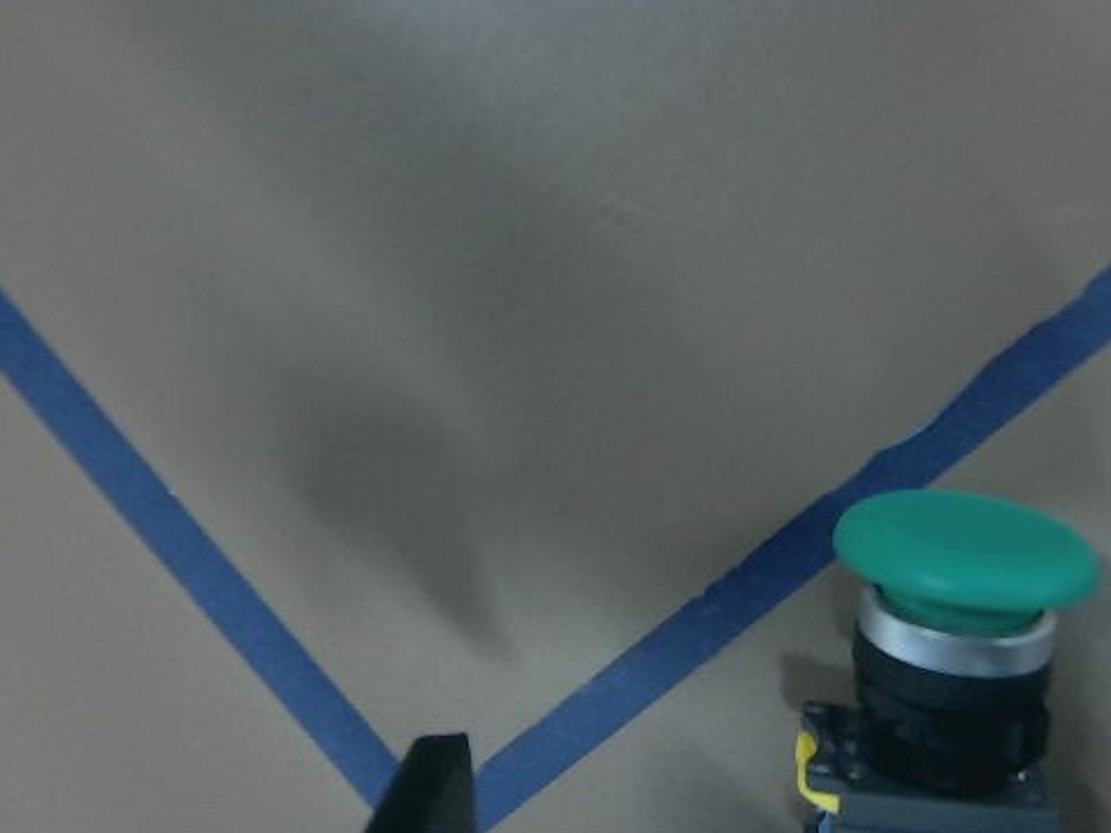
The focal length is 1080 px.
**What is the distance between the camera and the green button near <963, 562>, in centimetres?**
approximately 15.4 cm

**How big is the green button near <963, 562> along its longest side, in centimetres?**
approximately 3.8 cm

